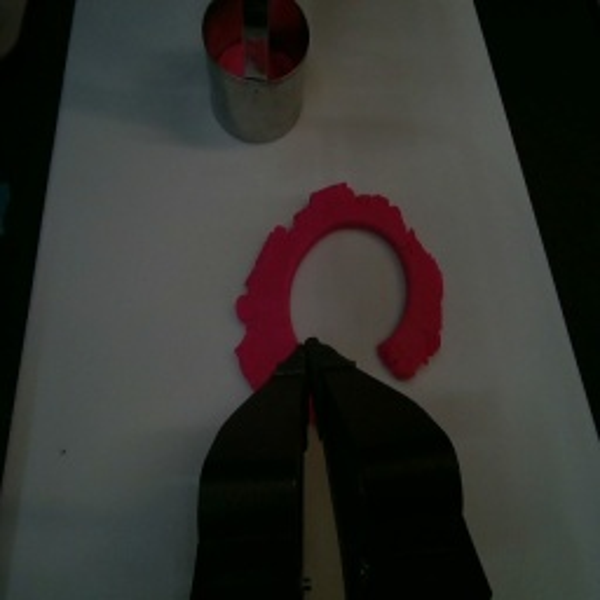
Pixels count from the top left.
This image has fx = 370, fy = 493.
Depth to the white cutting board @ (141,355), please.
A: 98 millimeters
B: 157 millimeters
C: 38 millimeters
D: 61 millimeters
B
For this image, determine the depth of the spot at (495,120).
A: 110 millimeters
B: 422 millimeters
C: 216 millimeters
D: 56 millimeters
C
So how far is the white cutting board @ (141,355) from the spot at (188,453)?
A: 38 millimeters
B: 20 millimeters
A
